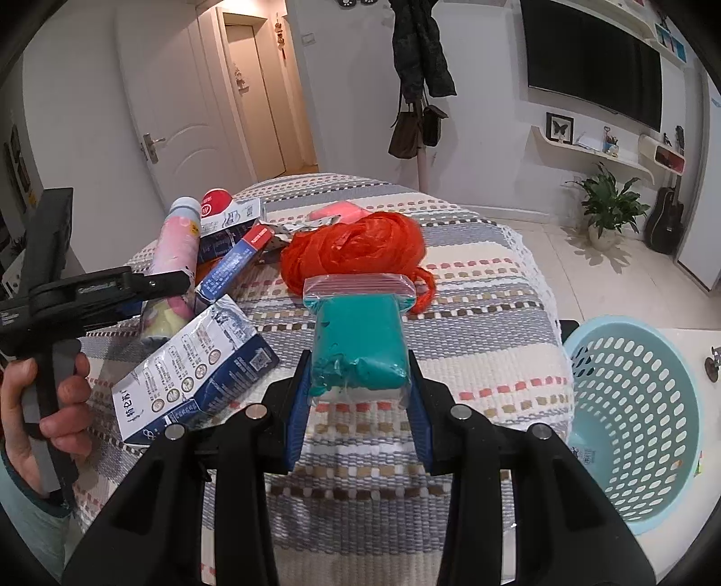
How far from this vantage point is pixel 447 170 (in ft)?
5.05

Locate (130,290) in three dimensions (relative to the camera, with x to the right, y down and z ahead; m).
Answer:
(-0.146, -0.002, 0.132)

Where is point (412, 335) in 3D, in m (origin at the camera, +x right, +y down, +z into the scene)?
(0.037, 0.030, 0.193)

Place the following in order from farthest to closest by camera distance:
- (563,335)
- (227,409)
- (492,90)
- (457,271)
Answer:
(492,90), (563,335), (457,271), (227,409)

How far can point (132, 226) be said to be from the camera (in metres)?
1.14

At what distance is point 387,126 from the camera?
56.96 inches

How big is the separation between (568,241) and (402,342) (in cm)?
182.5

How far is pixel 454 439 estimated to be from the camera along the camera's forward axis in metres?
0.07

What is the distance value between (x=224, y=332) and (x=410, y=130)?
131.5 centimetres

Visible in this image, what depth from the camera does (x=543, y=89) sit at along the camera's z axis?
95.8cm

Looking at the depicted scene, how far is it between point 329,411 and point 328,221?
0.20m

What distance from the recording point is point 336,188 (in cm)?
39.1

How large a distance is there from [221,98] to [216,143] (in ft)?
1.36

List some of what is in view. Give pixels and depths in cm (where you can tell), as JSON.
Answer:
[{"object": "orange plastic bag", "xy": [356, 248], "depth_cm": 16.6}, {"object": "cloth-covered table", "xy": [473, 316], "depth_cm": 19.8}, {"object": "pale blue perforated basket", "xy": [631, 419]}]

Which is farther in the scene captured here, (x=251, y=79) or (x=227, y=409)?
(x=251, y=79)

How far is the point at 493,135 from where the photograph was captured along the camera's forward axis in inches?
50.86

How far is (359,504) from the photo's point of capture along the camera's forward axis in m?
0.12

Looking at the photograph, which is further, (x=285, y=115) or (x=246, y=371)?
(x=285, y=115)
